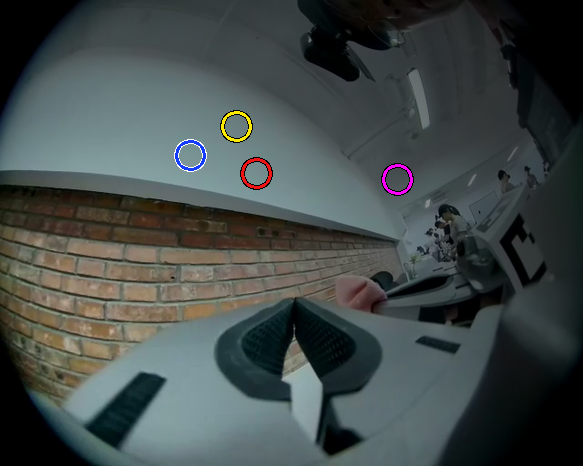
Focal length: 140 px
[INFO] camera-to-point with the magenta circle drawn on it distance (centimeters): 260.2
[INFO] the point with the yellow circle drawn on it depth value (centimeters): 56.6
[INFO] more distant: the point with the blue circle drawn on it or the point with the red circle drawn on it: point with the red circle drawn on it
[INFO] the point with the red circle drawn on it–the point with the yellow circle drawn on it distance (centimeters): 33.7
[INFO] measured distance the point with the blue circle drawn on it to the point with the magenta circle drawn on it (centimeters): 369.2
